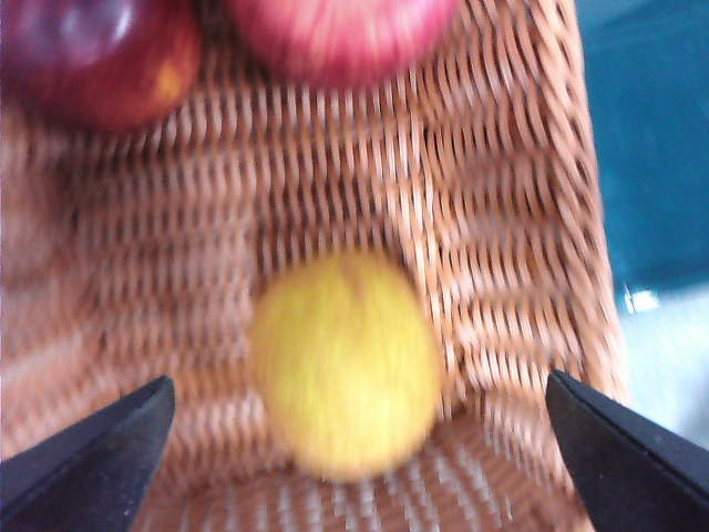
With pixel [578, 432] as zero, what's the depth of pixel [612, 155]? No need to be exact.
Pixel [612, 155] sits 0.10 m further back.
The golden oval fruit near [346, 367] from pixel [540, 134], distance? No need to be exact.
Roughly 0.09 m.
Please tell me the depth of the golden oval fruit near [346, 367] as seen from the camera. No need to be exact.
Close to 0.15 m.
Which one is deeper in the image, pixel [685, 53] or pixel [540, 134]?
Pixel [685, 53], I'd say.
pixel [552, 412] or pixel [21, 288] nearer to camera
Pretty sure it's pixel [552, 412].
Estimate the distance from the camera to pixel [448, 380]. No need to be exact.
It's about 0.20 m away.
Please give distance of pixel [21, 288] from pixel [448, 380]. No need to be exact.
Around 0.15 m, point to point.
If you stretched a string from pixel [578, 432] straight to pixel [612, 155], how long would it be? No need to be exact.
About 0.14 m.
